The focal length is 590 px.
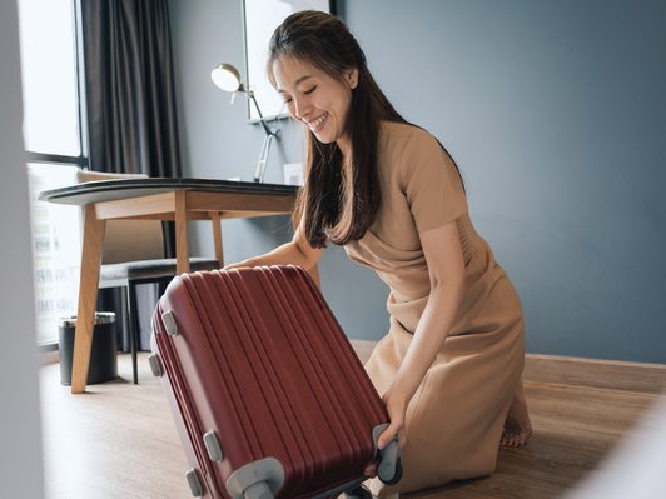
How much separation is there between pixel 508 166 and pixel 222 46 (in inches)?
74.3

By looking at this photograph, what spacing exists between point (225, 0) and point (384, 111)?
238 cm

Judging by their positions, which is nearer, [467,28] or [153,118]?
[467,28]

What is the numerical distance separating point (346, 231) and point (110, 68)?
8.60 feet

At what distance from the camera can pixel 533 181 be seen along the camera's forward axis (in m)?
2.04

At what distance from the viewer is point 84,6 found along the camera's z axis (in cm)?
318

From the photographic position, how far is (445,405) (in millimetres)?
1228

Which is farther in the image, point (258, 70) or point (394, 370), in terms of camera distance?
point (258, 70)

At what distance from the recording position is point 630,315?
1852 mm

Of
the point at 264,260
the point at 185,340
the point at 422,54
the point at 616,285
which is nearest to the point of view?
the point at 185,340

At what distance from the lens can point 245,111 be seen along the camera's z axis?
3.16m

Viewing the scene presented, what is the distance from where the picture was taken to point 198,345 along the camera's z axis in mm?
831

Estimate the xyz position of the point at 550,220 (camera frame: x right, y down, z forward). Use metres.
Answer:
(0.73, -0.10, 2.00)

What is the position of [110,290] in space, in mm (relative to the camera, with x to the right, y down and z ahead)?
(-1213, 225, 3256)

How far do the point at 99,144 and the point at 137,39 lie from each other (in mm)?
650

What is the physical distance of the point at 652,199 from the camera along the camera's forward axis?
1.80m

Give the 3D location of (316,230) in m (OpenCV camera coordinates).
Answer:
(-0.04, -0.04, 1.26)

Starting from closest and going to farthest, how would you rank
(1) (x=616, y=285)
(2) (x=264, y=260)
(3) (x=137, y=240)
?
1. (2) (x=264, y=260)
2. (1) (x=616, y=285)
3. (3) (x=137, y=240)

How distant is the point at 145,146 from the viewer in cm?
334

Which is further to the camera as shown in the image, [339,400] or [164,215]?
[164,215]

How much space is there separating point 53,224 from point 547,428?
2685 millimetres

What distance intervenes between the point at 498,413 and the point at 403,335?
0.88ft

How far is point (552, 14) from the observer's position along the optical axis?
1.98 meters
